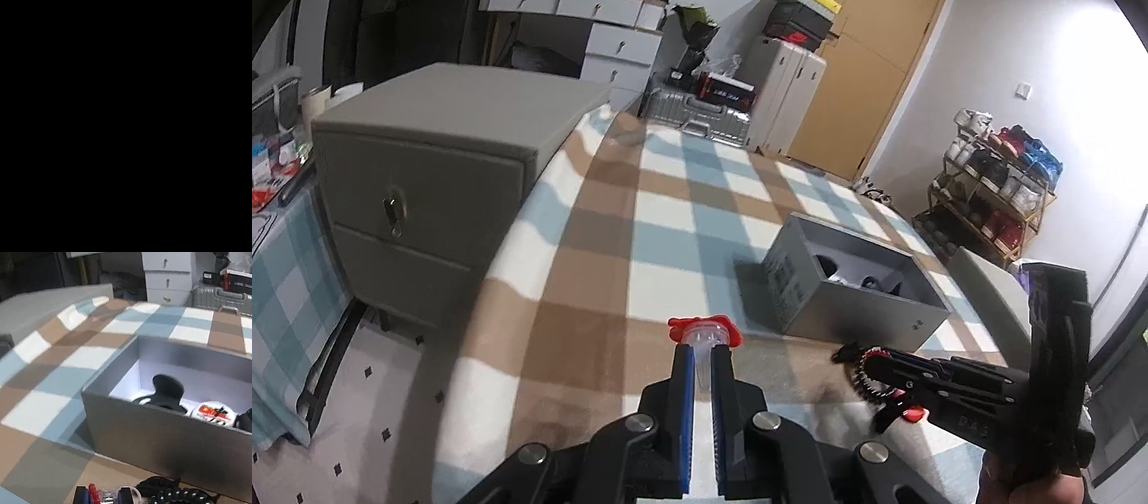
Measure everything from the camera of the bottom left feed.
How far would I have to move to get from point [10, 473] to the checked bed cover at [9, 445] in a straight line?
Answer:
0.037 metres
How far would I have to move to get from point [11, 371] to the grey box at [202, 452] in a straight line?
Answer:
0.304 metres
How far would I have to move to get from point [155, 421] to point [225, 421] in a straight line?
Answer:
0.094 metres
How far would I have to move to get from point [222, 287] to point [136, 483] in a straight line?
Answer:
1.413 metres
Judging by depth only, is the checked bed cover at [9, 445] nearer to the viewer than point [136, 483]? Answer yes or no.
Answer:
No
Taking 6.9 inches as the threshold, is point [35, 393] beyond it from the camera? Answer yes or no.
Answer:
Yes
